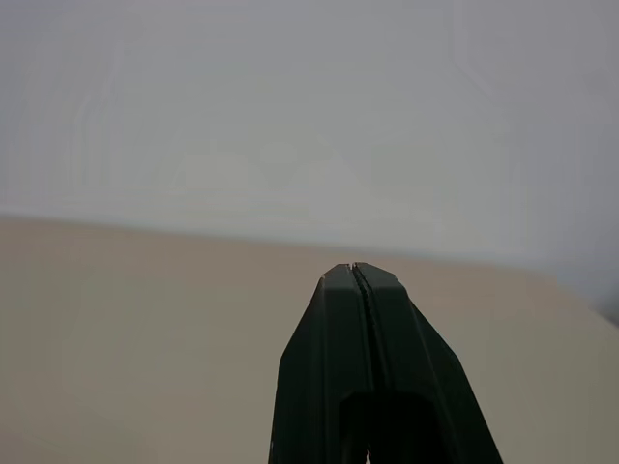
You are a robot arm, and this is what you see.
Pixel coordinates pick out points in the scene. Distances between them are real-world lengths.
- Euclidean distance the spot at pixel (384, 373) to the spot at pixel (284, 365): 1.7 cm
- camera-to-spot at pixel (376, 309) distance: 7.3 cm
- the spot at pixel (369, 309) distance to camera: 7.4 cm
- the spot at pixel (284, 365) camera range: 6.8 cm
